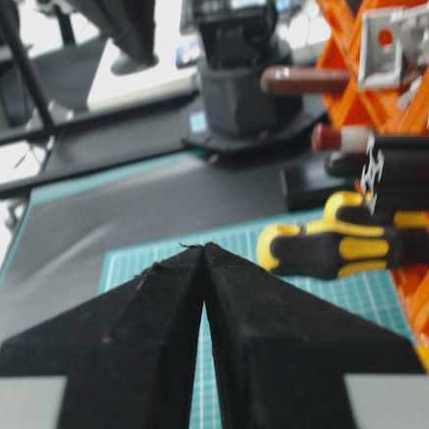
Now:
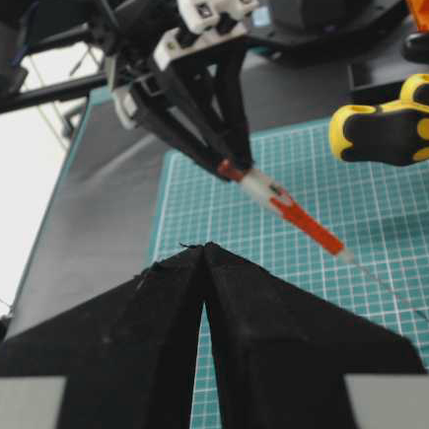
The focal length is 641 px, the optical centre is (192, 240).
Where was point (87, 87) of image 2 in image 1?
[28, 187]
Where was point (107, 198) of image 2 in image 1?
[45, 301]
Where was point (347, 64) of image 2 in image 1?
[280, 169]
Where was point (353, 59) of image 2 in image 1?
[286, 163]
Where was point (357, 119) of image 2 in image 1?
[282, 240]
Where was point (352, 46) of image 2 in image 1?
[284, 151]
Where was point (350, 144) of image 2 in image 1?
[277, 262]
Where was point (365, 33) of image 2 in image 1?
[296, 138]
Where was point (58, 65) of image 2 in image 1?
[0, 164]
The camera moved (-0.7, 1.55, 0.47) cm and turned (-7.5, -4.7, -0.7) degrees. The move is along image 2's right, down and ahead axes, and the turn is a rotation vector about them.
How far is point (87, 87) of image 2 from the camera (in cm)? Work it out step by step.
Same point in image 1: (28, 187)
Lens distortion: small
Corrected for the turn = (28, 187) rotated by (7.5, 4.7, 0.7) degrees = (82, 101)
Disparity in y = 101 - 87 = 14 px
Pixels from centre = 101 - 240 = -139 px
Depth = (focal length * move down - pixels from centre * move ahead) / disparity = (641 * 1.55 - (-139) * 0.47) / 14 = (993.55 - (-65.33)) / 14 = 1058.88 / 14 = 75.6 cm
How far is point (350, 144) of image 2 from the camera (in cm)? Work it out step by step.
Same point in image 1: (277, 262)
Lens distortion: small
Corrected for the turn = (277, 262) rotated by (7.5, 4.7, 0.7) degrees = (332, 179)
Disparity in y = 179 - 144 = 35 px
Pixels from centre = 179 - 240 = -61 px
Depth = (focal length * move down - pixels from centre * move ahead) / disparity = (641 * 1.55 - (-61) * 0.47) / 35 = (993.55 - (-28.67)) / 35 = 1022.22 / 35 = 29.2 cm
